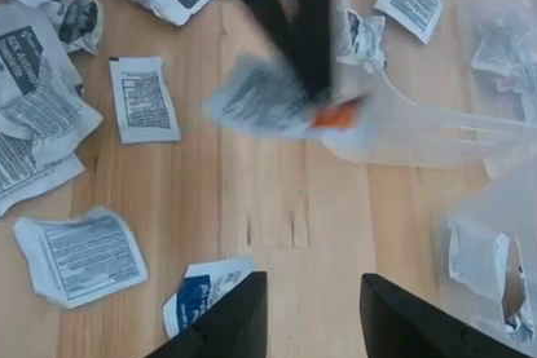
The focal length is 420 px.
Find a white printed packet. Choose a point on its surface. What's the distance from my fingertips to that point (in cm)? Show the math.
Where the fingertips would meet: at (314, 287), depth ≈ 10.9 cm
White printed packet: at (86, 263), depth ≈ 20.3 cm
Forward = object depth − fingertip depth = 20.3 − 10.9 = 9.4 cm
Right of the fingertips ≈ -10.2 cm
Down from the fingertips ≈ 0.4 cm
Total distance = √(forward² + right² + down²) = √(9.4² + (-10.2)² + 0.4²) = 13.9 cm
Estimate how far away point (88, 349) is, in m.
0.20
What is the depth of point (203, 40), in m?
0.26
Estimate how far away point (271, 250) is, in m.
0.24
